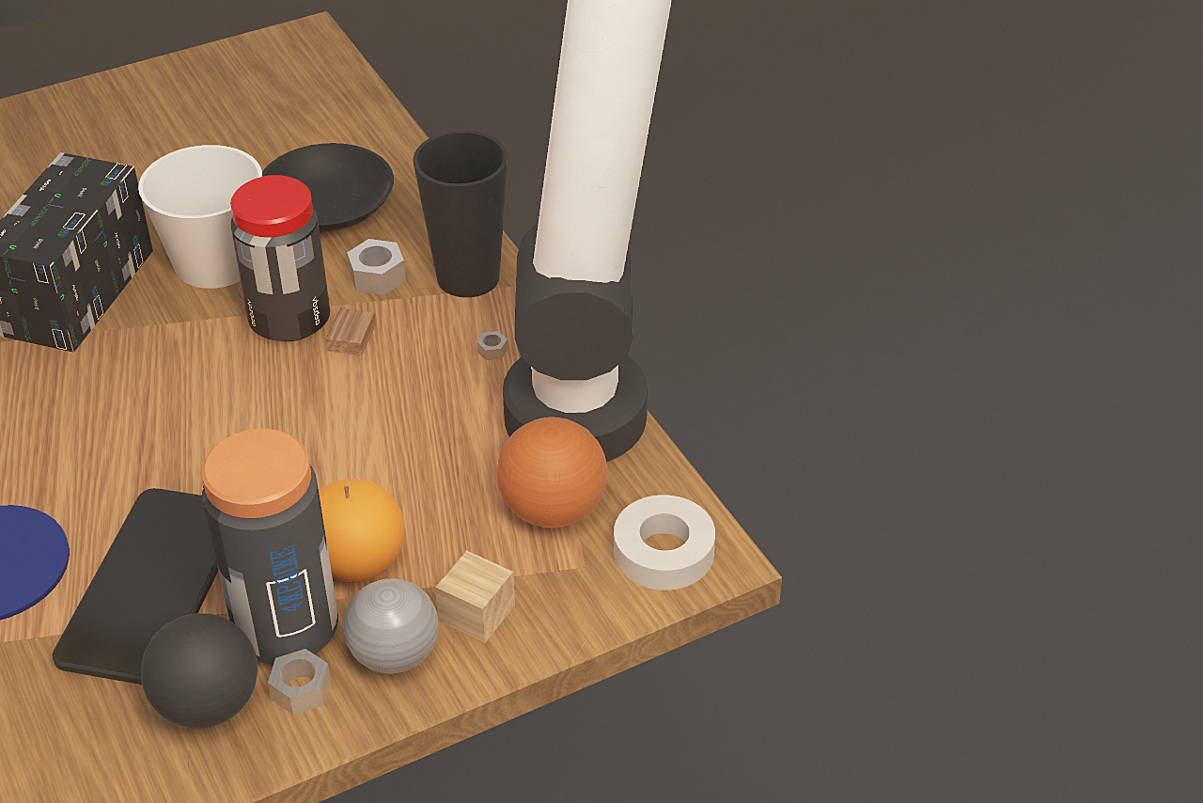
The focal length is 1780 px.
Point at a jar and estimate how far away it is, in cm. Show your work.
Position in the image: (279, 258)
Opposite edges: (267, 176), (291, 340)
Span in the image = sqrt((291 - 267)**2 + (340 - 176)**2) = 166 px
Real span ~ 12.0 cm
Distance = focal length * real span / span in the image = 1780 * 12.0 / 166 = 128.7 cm
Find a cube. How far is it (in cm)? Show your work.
Position in the image: (475, 596)
Opposite edges: (458, 630), (491, 561)
Span in the image = sqrt((491 - 458)**2 + (630 - 561)**2) = 76 px
Real span ~ 4.7 cm
Distance = focal length * real span / span in the image = 1780 * 4.7 / 76 = 110.1 cm
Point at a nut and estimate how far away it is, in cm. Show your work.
Position in the image: (294, 669)
Opposite edges: (270, 690), (329, 672)
Span in the image = sqrt((329 - 270)**2 + (690 - 672)**2) = 62 px
Real span ~ 3.6 cm
Distance = focal length * real span / span in the image = 1780 * 3.6 / 62 = 103.4 cm
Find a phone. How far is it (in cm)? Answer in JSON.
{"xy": [140, 586], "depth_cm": 112.0}
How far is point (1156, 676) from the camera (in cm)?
202.9
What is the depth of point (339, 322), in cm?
129.4
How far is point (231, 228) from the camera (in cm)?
124.7
